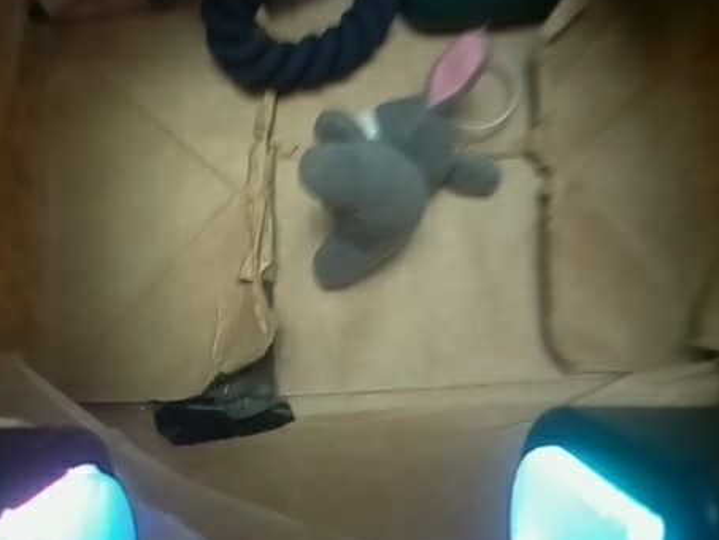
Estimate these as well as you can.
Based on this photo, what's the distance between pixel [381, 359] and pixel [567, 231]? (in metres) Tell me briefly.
Just about 0.083 m.
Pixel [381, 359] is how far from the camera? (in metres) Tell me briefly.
Depth: 0.197 m.
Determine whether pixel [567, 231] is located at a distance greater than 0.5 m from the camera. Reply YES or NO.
NO
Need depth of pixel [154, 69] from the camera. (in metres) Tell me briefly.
Around 0.198 m.
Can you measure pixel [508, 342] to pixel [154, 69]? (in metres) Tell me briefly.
Approximately 0.172 m.
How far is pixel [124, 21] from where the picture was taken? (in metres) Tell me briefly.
Close to 0.198 m.
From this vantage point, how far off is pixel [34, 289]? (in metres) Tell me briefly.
Estimated at 0.187 m.
